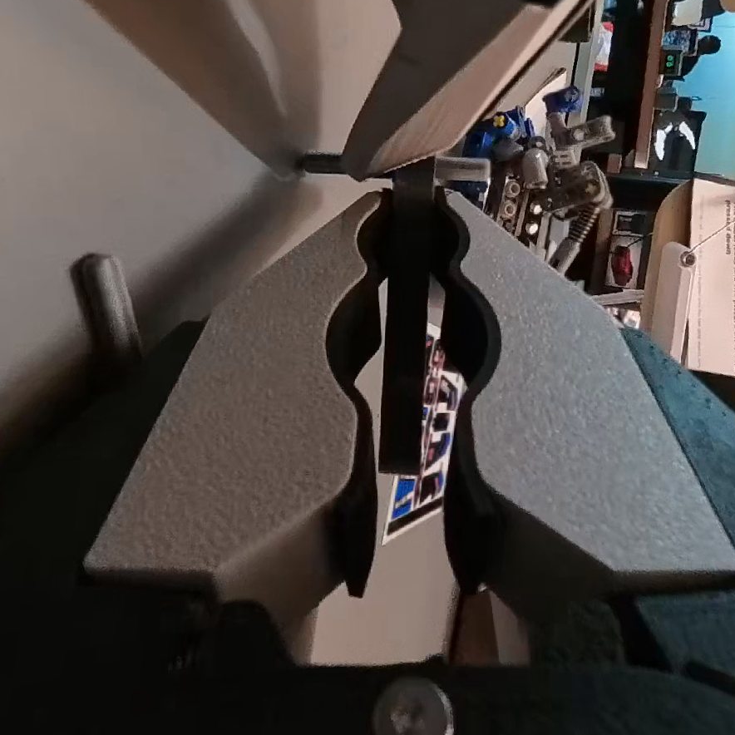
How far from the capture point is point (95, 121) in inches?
3.43

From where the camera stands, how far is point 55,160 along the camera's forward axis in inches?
3.28

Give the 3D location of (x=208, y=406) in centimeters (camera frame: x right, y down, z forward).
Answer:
(-1.9, 0.3, 8.4)

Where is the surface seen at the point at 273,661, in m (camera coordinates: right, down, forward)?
(-0.008, 0.024, 0.062)

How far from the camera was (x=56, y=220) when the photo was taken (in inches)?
3.40

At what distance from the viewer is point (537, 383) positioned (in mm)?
85

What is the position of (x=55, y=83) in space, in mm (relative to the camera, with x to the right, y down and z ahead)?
(-38, -36, 80)

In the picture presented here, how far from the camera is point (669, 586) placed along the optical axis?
66mm

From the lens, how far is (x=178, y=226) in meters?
0.108

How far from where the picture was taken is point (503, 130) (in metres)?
0.233

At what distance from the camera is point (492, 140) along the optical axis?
0.241 meters

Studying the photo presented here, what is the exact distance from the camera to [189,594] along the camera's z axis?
0.068 metres
